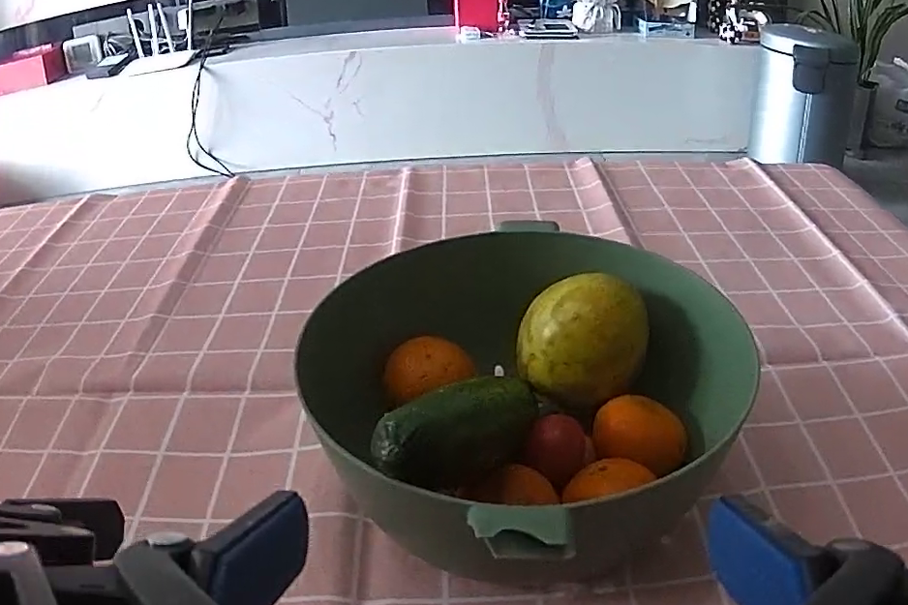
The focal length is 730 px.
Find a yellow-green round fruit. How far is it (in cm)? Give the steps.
Location: (583, 335)
Edges: (554, 399), (615, 277)
Size in the image = √((615 − 554)² + (399 − 277)²) = 136 px
True size ≈ 6.4 cm
Distance = focal length × true size ÷ size in the image = 730 × 6.4 ÷ 136 = 34.4 cm
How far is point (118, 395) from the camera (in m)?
0.39
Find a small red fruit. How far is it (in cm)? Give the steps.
Location: (557, 448)
Edges: (533, 425), (578, 471)
Size in the image = √((578 − 533)² + (471 − 425)²) = 64 px
True size ≈ 2.7 cm
Distance = focal length × true size ÷ size in the image = 730 × 2.7 ÷ 64 = 30.8 cm
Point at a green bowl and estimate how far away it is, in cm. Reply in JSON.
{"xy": [465, 291], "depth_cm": 38.4}
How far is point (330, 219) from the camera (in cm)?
58.8
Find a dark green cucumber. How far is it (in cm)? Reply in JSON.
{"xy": [460, 431], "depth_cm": 25.3}
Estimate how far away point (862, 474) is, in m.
0.34
